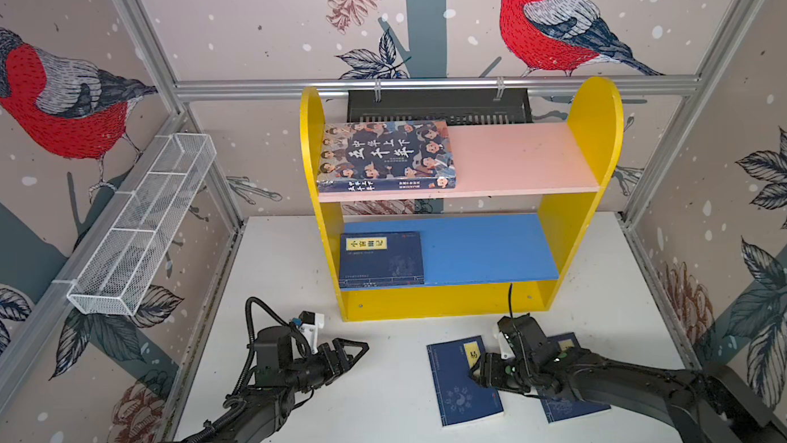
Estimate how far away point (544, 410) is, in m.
0.865
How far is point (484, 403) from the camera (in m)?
0.845
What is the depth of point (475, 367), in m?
0.864
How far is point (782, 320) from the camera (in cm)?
74.1
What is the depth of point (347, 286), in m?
0.892
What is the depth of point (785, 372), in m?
0.743
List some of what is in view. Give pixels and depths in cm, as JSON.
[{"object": "large illustrated colourful book", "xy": [357, 155], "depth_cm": 73.1}, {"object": "yellow pink blue shelf", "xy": [474, 265], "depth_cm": 92.3}, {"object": "black vent panel", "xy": [512, 106], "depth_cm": 92.9}]
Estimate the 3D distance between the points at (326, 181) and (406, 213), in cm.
58.2
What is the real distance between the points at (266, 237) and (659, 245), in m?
1.105
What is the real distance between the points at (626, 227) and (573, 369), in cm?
79.6
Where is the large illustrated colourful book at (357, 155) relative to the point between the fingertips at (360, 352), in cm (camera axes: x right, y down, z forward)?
1.0, -38.0, -13.4
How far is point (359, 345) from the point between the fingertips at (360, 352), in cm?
4.5
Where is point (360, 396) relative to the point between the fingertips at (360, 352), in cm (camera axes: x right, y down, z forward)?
-0.3, 9.8, 2.2
